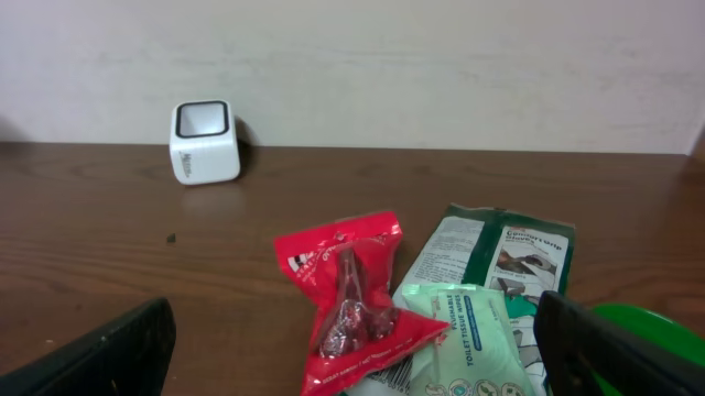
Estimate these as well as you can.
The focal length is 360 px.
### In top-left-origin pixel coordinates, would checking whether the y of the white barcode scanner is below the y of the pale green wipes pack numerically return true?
Yes.

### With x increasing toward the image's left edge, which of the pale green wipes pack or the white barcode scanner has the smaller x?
The pale green wipes pack.

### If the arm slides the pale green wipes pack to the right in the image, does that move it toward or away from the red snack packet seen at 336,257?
Away from.

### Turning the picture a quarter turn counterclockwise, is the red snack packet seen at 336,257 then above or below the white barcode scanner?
Above.

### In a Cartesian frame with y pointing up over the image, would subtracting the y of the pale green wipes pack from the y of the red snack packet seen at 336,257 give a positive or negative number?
Positive.

